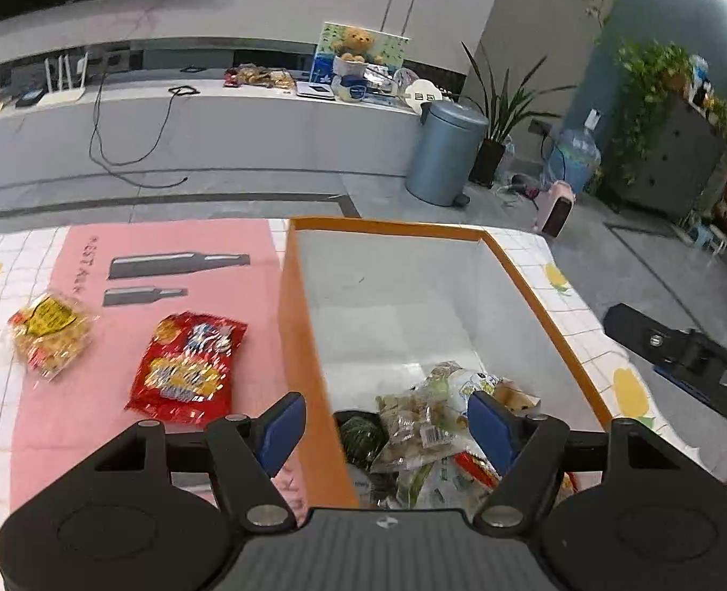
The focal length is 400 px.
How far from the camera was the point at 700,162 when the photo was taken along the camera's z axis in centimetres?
211.2

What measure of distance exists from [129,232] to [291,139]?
1095mm

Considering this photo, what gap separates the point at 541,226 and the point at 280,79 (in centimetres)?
126.4

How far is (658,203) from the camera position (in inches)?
91.21

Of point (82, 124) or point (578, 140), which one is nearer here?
point (82, 124)

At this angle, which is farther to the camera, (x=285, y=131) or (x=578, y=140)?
(x=578, y=140)

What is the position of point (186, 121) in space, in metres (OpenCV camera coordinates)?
(-0.639, -0.621, 1.231)

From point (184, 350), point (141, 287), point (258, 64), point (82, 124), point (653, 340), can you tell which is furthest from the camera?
point (258, 64)

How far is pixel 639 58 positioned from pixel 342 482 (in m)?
2.65

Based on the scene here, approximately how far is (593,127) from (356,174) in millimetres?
1442

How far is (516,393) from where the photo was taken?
32.7cm

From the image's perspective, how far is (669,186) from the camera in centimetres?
221.9

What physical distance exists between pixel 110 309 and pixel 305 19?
147.3cm

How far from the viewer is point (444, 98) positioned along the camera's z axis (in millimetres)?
1539

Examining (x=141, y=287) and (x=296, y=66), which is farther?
(x=296, y=66)

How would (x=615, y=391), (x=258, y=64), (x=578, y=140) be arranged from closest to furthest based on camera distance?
(x=615, y=391), (x=258, y=64), (x=578, y=140)

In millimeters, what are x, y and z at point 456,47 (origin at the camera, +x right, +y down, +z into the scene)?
(412, -1154, 1563)

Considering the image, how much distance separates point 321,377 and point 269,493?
0.535ft

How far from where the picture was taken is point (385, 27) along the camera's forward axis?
1.42 m

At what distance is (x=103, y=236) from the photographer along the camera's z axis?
1.433ft

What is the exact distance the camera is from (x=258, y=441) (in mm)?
101

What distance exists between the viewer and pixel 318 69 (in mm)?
1467

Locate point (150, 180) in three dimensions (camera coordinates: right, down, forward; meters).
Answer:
(-0.793, -0.427, 1.286)
